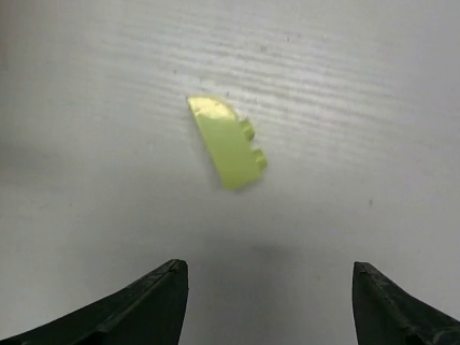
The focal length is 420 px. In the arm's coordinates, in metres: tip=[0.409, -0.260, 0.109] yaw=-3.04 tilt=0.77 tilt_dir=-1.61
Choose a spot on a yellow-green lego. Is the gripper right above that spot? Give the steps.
Yellow-green lego: pixel (226, 143)
Spot straight below the gripper: (252, 233)
Gap right in the image ≈ -0.014 m
Gap up in the image ≈ 0.048 m
Image right, in the arm's axes = (cos(yaw), sin(yaw)) = (cos(-3.04), sin(-3.04)) = (-0.995, -0.101)
Image up, in the arm's axes = (-sin(yaw), cos(yaw)) = (0.101, -0.995)
Move = gap right × image right + gap up × image up = -0.014 × (-0.995, -0.101) + 0.048 × (0.101, -0.995) = (0.019, -0.046) m
Target = tip + move = (0.409, -0.260) + (0.019, -0.046) = (0.428, -0.306) m
Distance to move = √(0.019² + (-0.046)²) = 0.050 m
Lined up (within 0.02 m)? 0.050 ≥ 0.02, so no
